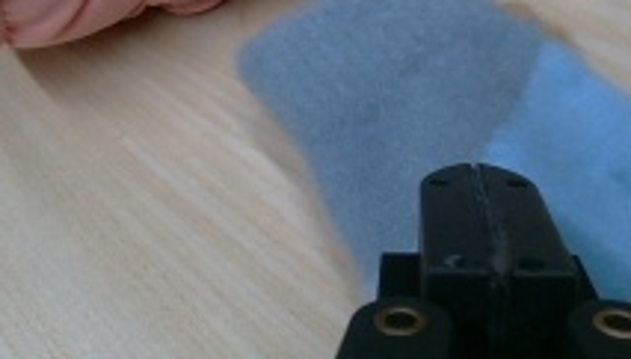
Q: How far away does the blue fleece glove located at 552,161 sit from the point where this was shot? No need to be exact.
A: Approx. 0.13 m.
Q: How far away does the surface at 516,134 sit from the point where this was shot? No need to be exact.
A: Approx. 0.13 m.
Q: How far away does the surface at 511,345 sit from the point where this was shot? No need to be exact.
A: Approx. 0.07 m.
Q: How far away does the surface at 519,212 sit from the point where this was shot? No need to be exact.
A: Approx. 0.08 m.
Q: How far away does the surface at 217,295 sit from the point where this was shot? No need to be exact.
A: Approx. 0.14 m.
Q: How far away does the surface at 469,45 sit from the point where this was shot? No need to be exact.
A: Approx. 0.14 m.
